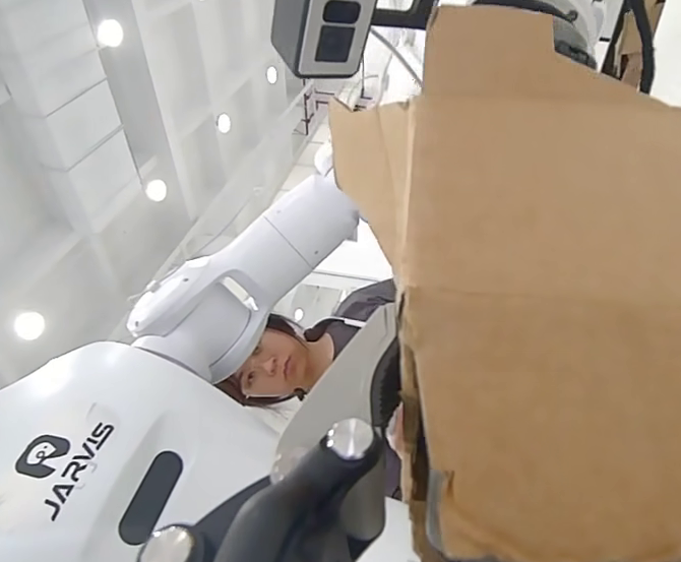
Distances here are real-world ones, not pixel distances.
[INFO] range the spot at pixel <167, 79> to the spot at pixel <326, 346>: 535.0 centimetres.
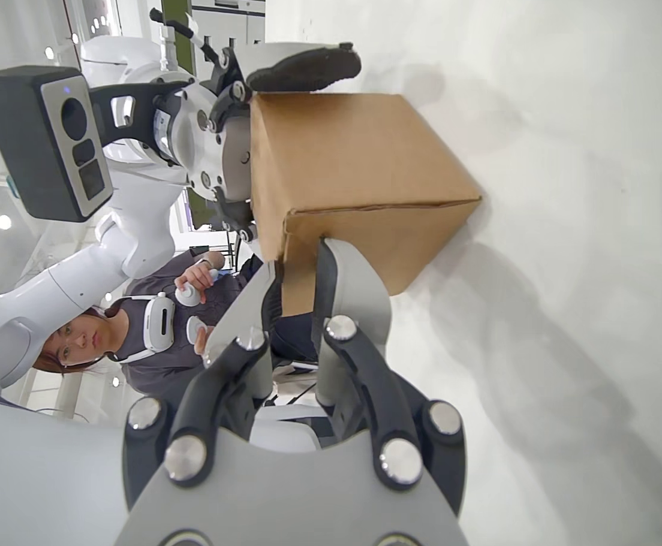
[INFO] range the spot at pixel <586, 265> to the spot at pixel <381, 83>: 14.3 centimetres.
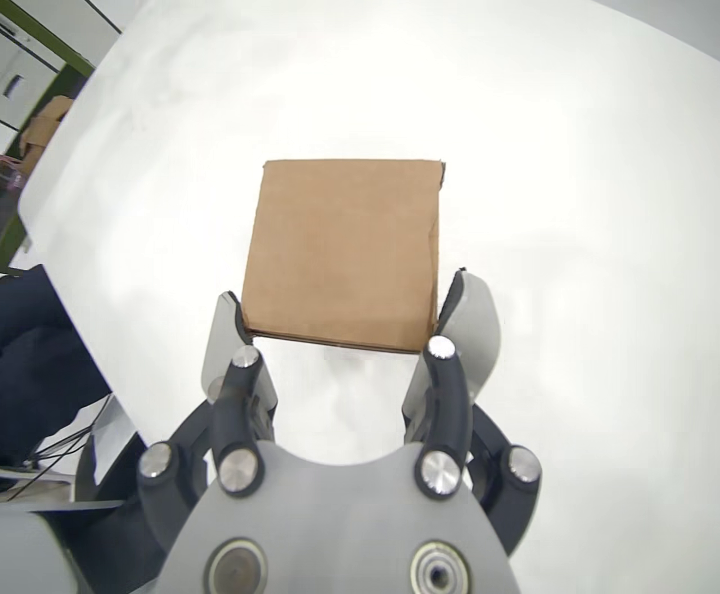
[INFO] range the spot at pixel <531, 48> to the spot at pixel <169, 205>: 39.8 centimetres.
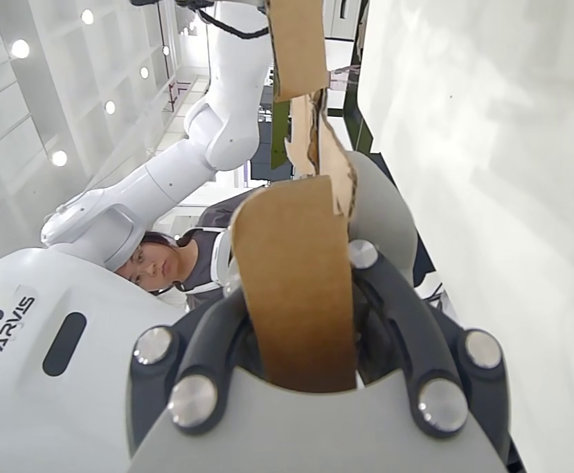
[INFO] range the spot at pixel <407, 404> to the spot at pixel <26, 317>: 44.0 centimetres.
